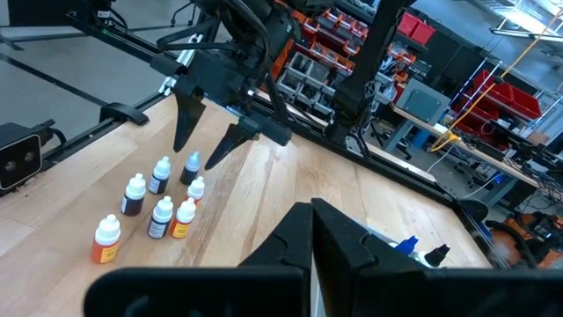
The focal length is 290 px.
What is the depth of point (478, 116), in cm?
408.3
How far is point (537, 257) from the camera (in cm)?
221.6
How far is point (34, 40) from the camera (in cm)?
207.6
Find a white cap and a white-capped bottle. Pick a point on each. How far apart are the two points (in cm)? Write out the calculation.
White cap: at (108, 232), depth ≈ 22.8 cm
White-capped bottle: at (163, 168), depth ≈ 31.8 cm
Difference across the image ≈ 4.9 cm
Depth difference = 31.8 - 22.8 = 9.0 cm
Straight-line distance = √(difference across the image² + depth difference²) = √(4.9² + 9.0²) = 10.2 cm
